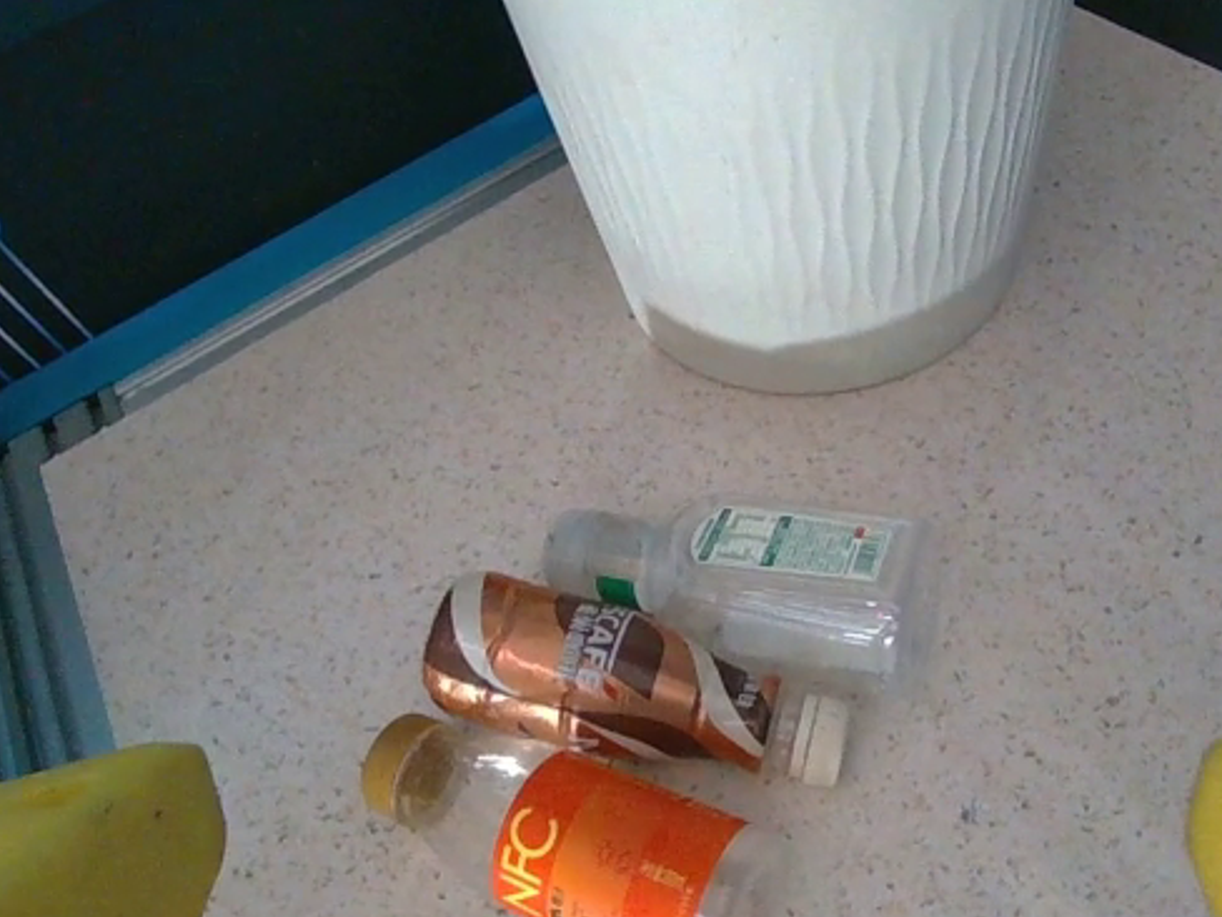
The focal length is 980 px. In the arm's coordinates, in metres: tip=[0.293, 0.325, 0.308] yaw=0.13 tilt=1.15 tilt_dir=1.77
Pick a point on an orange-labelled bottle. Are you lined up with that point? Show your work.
Orange-labelled bottle: at (594, 853)
Spot straight below the gripper: below the picture
Offset right in the picture ≈ -0.072 m
Offset up in the picture ≈ 0.062 m
Picture right, in the arm's axes = (cos(yaw), sin(yaw)) = (cos(0.13), sin(0.13)) = (0.992, 0.130)
Picture up, in the arm's axes = (-sin(yaw), cos(yaw)) = (-0.130, 0.992)
Move = offset right * picture right + offset up * picture up = -0.072 * (0.992, 0.130) + 0.062 * (-0.130, 0.992) = (-0.079, 0.052) m
New position = tip + move = (0.293, 0.325) + (-0.079, 0.052) = (0.214, 0.377) m
Distance to move = sqrt((-0.079)^2 + 0.052^2) = 0.095 m
Lined up (within 0.02 m)? 0.095 >= 0.02, so no
